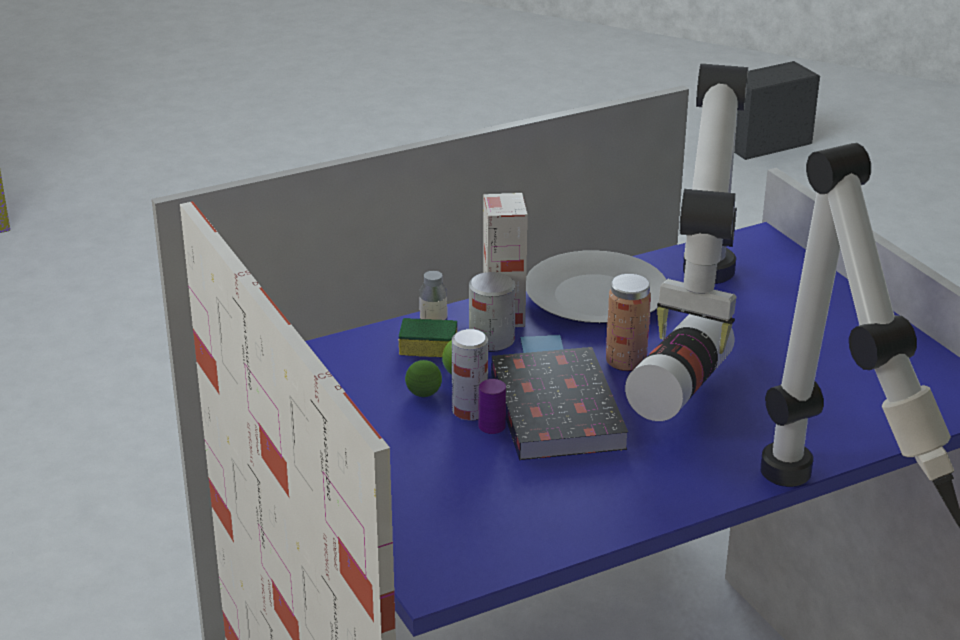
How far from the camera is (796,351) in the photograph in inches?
86.35

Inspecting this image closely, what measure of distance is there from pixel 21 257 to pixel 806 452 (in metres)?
2.95

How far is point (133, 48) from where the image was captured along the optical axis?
6004mm

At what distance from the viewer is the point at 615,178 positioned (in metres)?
3.17

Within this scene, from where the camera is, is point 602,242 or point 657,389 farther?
point 602,242

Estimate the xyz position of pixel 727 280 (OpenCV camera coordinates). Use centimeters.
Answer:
(42.7, -6.8, 279.4)

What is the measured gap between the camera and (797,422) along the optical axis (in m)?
2.26

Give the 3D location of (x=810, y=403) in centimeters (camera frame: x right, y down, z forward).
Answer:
(45.7, 11.5, 224.0)

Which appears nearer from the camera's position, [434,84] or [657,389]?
[657,389]

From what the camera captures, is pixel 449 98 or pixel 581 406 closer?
pixel 581 406

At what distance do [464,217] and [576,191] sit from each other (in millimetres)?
243

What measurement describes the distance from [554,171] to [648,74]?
281.3 cm

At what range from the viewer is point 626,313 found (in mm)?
2494

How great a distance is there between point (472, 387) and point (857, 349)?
2.095 feet

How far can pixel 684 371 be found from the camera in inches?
92.04

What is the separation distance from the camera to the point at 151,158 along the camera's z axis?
520.1 centimetres

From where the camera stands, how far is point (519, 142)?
3023mm
